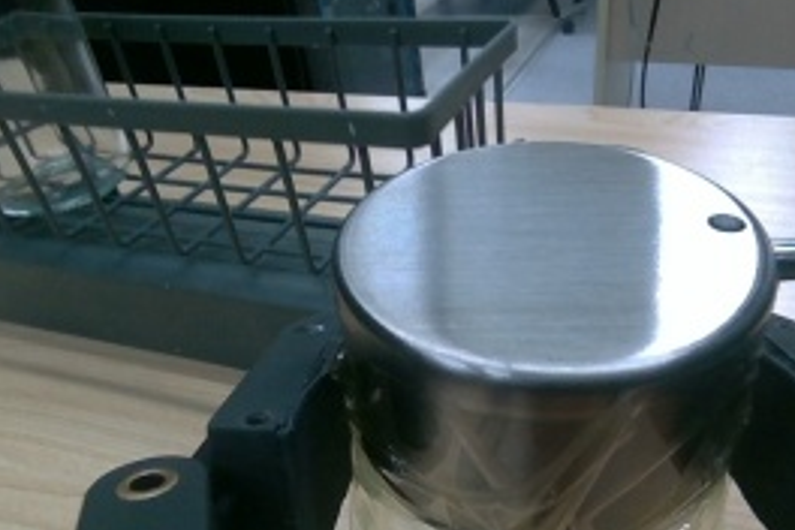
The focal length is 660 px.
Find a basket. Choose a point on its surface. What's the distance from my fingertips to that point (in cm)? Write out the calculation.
Where the fingertips would meet: pixel (535, 350), depth ≈ 11.2 cm
Basket: pixel (182, 266), depth ≈ 23.0 cm
Forward = object depth − fingertip depth = 23.0 − 11.2 = 11.8 cm
Right of the fingertips ≈ -11.5 cm
Down from the fingertips ≈ -2.3 cm
Straight-line distance = √(forward² + right² + down²) = √(11.8² + (-11.5)² + (-2.3)²) = 16.6 cm
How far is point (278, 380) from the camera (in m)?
0.08
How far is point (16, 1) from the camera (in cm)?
21.7
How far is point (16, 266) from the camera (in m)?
0.25
